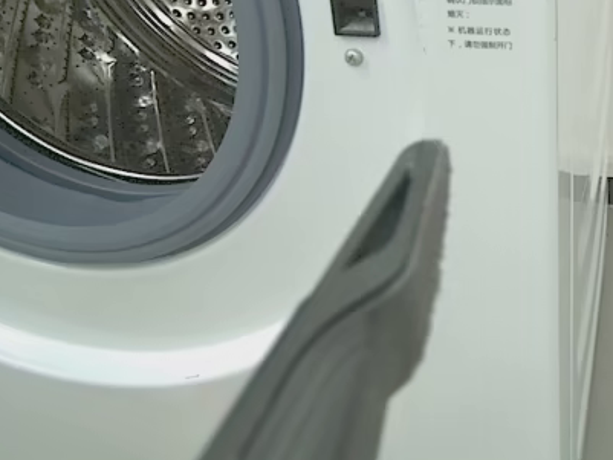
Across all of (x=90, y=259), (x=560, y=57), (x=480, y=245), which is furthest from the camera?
(x=90, y=259)

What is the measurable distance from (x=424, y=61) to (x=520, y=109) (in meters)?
0.050

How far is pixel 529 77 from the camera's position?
1.071 ft

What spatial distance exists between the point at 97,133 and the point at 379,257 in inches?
28.74

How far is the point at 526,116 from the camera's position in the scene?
1.109 feet

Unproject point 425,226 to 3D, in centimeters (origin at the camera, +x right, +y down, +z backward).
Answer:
(1.5, 0.0, -10.2)

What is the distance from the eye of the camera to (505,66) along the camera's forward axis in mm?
329

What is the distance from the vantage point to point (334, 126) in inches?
16.09

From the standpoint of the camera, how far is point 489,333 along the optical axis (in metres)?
0.424

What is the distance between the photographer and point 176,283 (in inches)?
20.69

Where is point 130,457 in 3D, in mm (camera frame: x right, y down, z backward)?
(-115, 157, -617)

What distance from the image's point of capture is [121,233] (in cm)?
51.3

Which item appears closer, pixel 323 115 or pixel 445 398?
pixel 323 115

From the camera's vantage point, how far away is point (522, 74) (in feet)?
1.073

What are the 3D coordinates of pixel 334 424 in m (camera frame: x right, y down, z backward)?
(0.003, 0.019, -0.081)

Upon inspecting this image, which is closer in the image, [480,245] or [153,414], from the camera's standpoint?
[480,245]

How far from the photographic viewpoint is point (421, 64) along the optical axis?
0.346 meters

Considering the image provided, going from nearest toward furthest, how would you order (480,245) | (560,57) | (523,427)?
(560,57)
(480,245)
(523,427)

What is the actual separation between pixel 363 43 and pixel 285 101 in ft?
0.189

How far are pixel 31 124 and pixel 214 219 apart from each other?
0.229 metres

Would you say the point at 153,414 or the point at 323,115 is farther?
the point at 153,414

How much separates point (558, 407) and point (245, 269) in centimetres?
20.5

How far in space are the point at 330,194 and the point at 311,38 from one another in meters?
0.092
